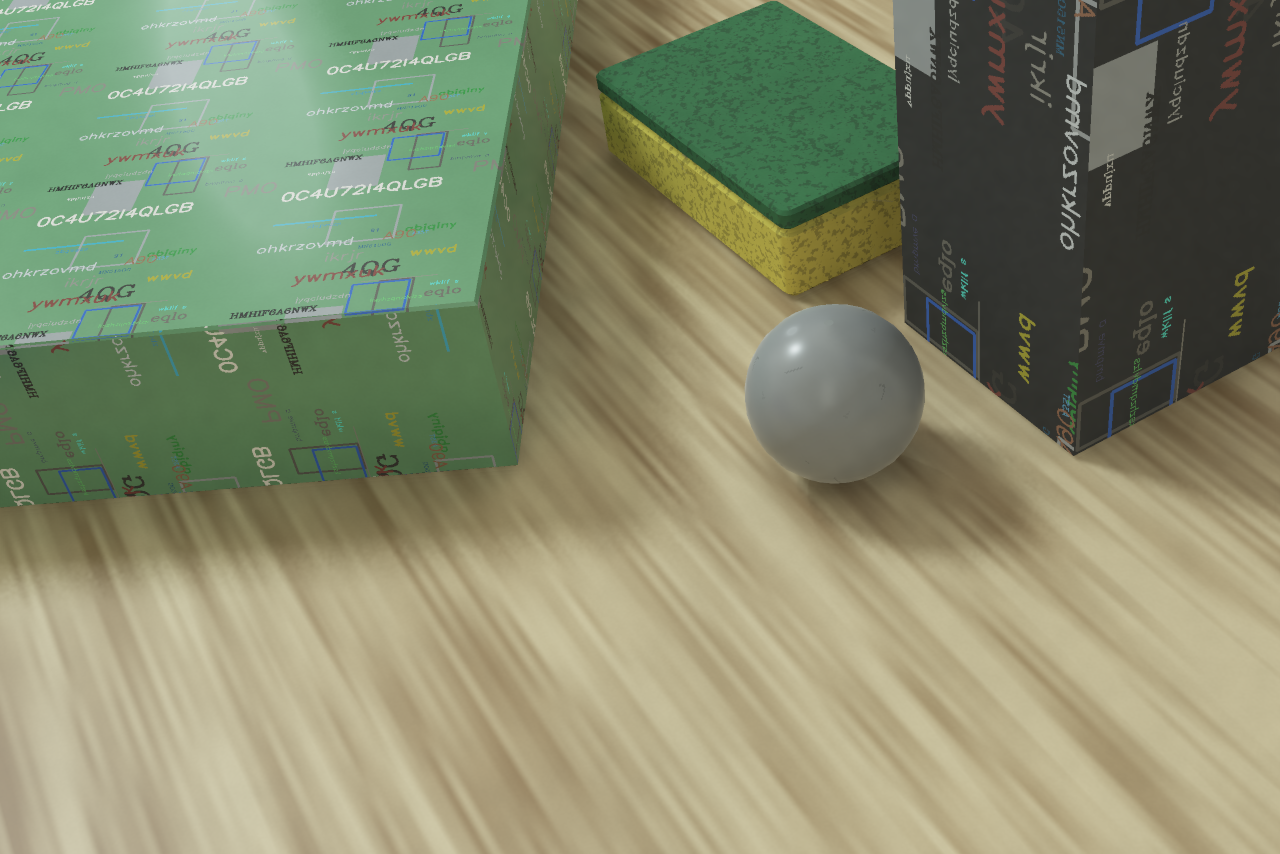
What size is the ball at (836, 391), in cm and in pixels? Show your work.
True size ≈ 4.2 cm
Opposite edges: (771, 456), (898, 330)
Size in pixels = √((898 - 771)² + (456 - 330)²) = 179 px
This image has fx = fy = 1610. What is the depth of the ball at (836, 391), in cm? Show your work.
Depth = focal length · true size / size in pixels = 1610 · 4.2 / 179 = 37.8 cm
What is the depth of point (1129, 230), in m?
0.35
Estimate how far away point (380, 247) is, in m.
0.40
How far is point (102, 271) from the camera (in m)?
0.41
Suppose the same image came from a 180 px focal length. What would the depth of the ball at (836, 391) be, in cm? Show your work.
Depth = focal length · true size / size in pixels = 180 · 4.2 / 179 = 4.2 cm
